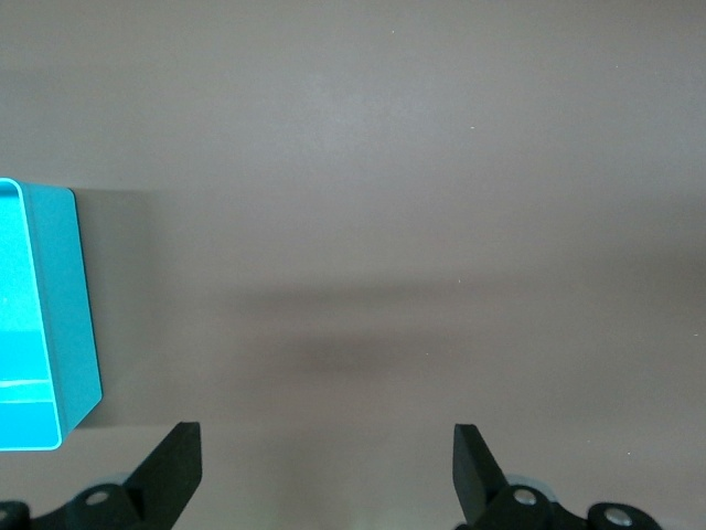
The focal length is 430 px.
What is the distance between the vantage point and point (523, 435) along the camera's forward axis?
0.622 meters

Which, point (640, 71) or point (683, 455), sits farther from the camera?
point (683, 455)

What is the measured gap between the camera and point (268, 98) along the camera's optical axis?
529 millimetres

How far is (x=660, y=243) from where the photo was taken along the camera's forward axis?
56.2 cm

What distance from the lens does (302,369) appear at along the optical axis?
604mm

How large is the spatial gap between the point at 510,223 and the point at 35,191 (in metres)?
0.570

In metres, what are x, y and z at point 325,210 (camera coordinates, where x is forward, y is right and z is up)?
(0.557, -0.040, 0.077)

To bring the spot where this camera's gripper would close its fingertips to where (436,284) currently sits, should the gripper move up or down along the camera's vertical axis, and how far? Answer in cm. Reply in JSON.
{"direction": "up", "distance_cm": 4.3}

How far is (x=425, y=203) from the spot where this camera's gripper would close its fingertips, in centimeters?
42.9

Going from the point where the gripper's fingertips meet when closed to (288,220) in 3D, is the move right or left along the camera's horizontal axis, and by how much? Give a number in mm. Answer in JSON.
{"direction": "left", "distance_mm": 79}

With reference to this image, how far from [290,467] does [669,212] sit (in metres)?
0.633

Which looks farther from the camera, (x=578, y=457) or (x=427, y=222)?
(x=578, y=457)

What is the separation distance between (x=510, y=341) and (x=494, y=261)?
0.385 ft

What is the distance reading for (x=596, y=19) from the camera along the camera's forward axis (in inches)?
19.95

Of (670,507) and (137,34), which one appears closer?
(137,34)

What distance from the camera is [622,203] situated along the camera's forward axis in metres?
0.552

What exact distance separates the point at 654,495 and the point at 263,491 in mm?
591

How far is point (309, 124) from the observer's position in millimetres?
535

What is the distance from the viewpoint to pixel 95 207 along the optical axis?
558 millimetres

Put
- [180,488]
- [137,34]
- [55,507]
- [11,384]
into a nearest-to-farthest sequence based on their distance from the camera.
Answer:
[180,488] < [137,34] < [11,384] < [55,507]

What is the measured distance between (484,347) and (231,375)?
0.360 m

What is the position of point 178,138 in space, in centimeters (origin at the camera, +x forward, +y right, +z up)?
(53.9, -22.6, 16.6)

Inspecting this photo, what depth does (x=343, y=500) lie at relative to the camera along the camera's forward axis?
648 millimetres

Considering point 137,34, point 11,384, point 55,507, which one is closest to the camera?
point 137,34

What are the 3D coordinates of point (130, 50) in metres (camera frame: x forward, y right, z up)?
(0.518, -0.276, 0.268)

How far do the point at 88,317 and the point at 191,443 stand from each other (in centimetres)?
53.7

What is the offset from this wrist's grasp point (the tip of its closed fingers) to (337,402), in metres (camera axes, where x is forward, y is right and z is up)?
(0.449, -0.018, -0.128)
